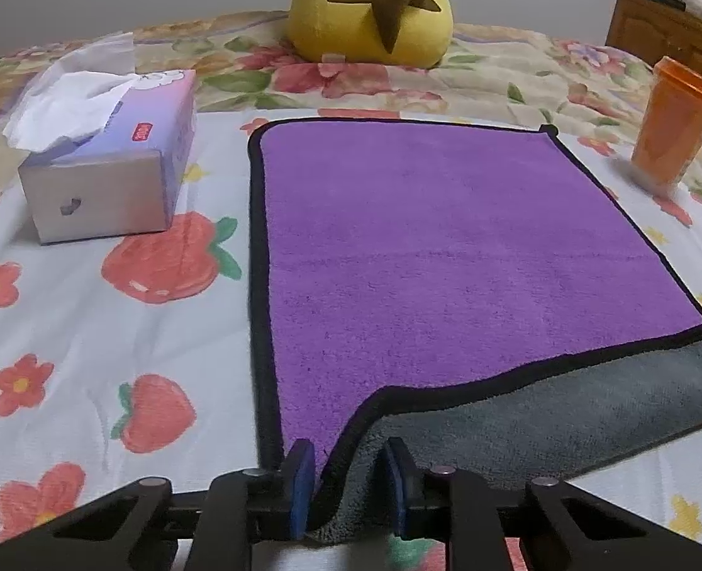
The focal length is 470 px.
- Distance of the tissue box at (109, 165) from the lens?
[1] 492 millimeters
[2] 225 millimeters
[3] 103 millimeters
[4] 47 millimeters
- [2] 225 millimeters
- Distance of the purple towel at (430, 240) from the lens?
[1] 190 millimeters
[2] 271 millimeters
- [2] 271 millimeters
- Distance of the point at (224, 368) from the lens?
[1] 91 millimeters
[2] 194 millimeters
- [2] 194 millimeters
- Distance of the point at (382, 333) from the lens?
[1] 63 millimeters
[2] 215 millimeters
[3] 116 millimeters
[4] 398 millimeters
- [2] 215 millimeters
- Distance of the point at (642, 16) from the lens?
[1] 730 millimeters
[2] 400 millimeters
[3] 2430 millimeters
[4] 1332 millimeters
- [4] 1332 millimeters
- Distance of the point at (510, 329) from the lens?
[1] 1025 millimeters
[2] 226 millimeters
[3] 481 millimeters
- [2] 226 millimeters
